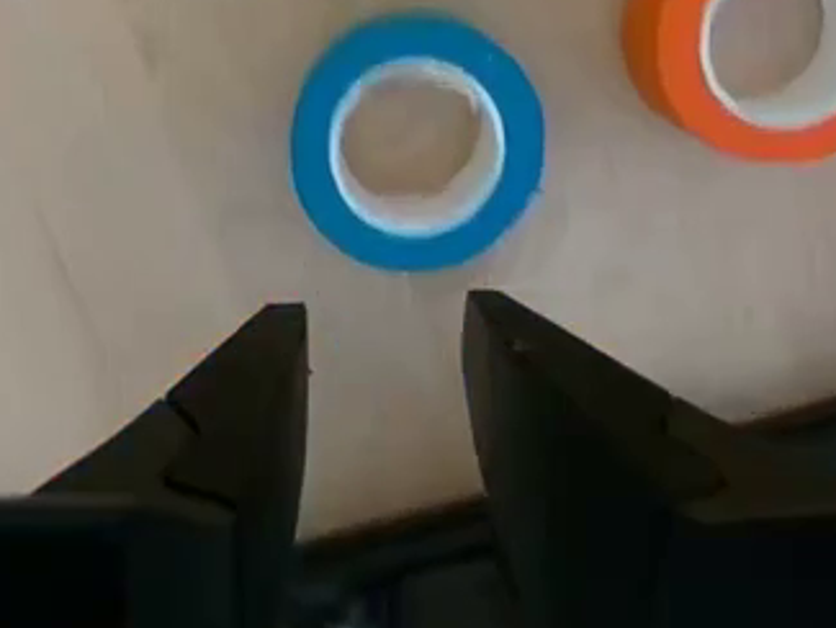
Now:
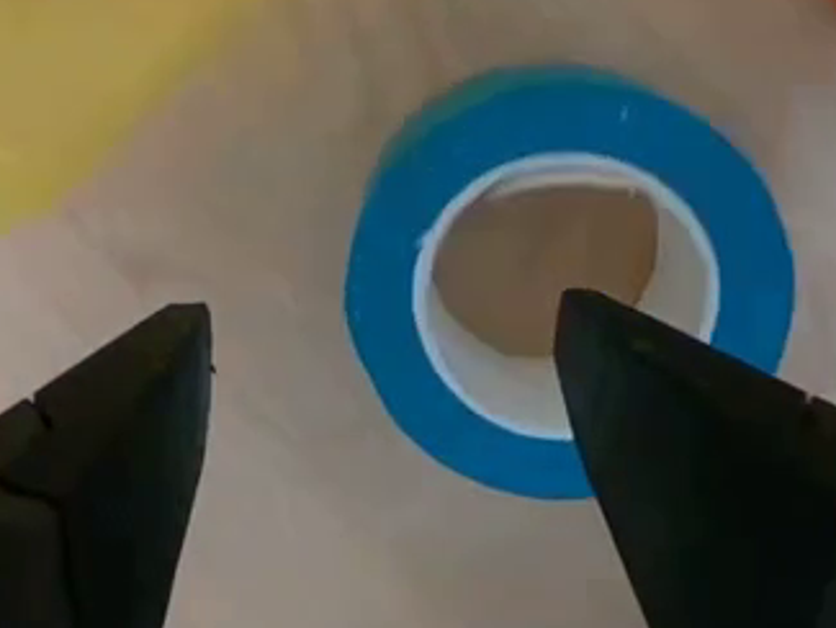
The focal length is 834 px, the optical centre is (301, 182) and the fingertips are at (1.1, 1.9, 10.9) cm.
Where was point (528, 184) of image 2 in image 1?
[424, 75]
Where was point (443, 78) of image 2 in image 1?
[395, 1]
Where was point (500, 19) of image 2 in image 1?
out of view
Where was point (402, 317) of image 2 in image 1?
[328, 134]
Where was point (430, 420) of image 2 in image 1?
[326, 207]
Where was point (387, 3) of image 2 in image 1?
out of view
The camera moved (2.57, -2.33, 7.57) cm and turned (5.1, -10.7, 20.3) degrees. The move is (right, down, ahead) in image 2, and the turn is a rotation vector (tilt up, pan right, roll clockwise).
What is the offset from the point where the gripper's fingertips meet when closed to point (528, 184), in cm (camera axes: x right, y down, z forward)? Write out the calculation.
Same point in image 1: (424, 75)
Lens distortion: small
Corrected for the turn = (424, 75) rotated by (-5.1, 10.7, -20.3) degrees = (550, 81)
Shift in y = 81 - 184 = -103 px
Pixels from centre = 81 - 182 = -101 px
Depth = (focal length * move down - pixels from centre * move ahead) / shift = (834 * (-2.33) - (-101) * 7.57) / (-103) = (-1943.22 - (-764.57)) / (-103) = -1178.65 / (-103) = 11.4 cm
Right of the camera = (x - centre x) * depth / focal length = (528 - 301) * 11.4 / 834 = 3.1 cm
Down from the camera = (y - centre y) * depth / focal length = (184 - 182) * 11.4 / 834 = 0.0 cm
From the fingertips = (right, down, depth) - fingertips = (3.1, 0.0, 11.4) - (1.1, 1.9, 10.9) = (2.0, -1.9, 0.5) cm
If I closed now, would that point be between the fingertips? maybe
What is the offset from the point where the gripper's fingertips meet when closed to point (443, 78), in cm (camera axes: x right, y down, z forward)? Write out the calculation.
Same point in image 1: (395, 1)
Lens distortion: small
Corrected for the turn = (395, 1) rotated by (-5.1, 10.7, -20.3) degrees = (494, 22)
Shift in y = 22 - 78 = -56 px
Pixels from centre = 22 - 182 = -160 px
Depth = (focal length * move down - pixels from centre * move ahead) / shift = (834 * (-2.33) - (-160) * 7.57) / (-56) = (-1943.22 - (-1211.2)) / (-56) = -732.02 / (-56) = 13.1 cm
Right of the camera = (x - centre x) * depth / focal length = (443 - 301) * 13.1 / 834 = 2.2 cm
Down from the camera = (y - centre y) * depth / focal length = (78 - 182) * 13.1 / 834 = -1.6 cm
From the fingertips = (right, down, depth) - fingertips = (2.2, -1.6, 13.1) - (1.1, 1.9, 10.9) = (1.1, -3.5, 2.2) cm
If I closed now, would that point be between the fingertips? no
